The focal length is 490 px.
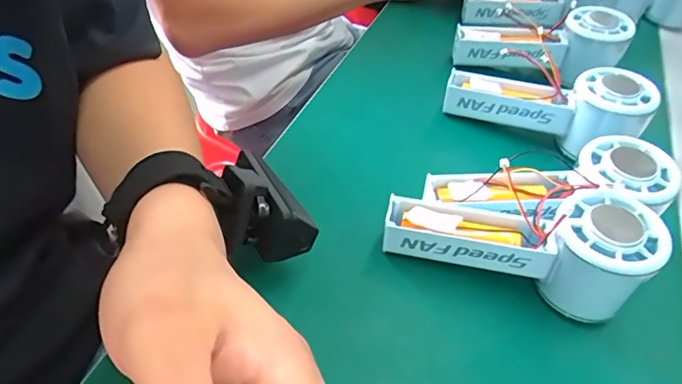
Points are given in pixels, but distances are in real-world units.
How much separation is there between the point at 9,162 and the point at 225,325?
22.1 centimetres

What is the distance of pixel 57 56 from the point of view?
0.934 feet

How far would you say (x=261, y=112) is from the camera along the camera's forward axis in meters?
0.72

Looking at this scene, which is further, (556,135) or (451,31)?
(451,31)

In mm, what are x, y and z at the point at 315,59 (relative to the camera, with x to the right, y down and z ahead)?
(-39, -202, 742)

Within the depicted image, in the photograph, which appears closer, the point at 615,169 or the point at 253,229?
the point at 253,229

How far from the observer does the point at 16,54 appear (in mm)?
268

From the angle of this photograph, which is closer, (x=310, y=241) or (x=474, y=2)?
(x=310, y=241)

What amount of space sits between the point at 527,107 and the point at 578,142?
4.8 centimetres

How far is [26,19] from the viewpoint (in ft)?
0.86

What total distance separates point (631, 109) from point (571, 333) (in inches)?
6.62

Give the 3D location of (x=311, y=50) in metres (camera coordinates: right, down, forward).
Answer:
(-0.043, -0.207, 0.716)

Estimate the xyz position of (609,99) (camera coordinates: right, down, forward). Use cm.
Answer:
(19.4, -6.7, 35.4)

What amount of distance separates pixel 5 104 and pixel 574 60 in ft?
1.43

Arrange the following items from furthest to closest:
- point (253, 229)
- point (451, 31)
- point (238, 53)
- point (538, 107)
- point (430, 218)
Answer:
point (238, 53) > point (451, 31) > point (538, 107) > point (430, 218) > point (253, 229)

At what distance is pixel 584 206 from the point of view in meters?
0.28

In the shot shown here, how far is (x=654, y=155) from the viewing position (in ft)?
0.99

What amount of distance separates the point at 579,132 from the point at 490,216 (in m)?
0.14

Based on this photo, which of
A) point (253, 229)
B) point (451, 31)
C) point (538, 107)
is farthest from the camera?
point (451, 31)

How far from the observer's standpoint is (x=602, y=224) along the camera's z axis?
26.3 cm

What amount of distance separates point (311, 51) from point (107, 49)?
42.1 centimetres

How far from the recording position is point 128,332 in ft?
0.50

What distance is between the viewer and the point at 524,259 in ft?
0.92
